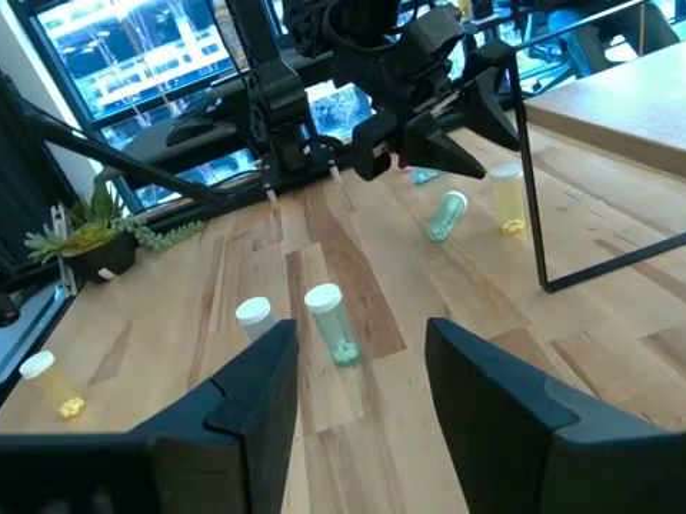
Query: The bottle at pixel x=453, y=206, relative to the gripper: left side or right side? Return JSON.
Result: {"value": "right"}
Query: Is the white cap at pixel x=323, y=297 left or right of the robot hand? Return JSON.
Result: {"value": "left"}
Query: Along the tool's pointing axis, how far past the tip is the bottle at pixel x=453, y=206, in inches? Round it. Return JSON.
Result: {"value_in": 15}
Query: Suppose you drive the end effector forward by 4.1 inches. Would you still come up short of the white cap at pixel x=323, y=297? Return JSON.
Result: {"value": true}
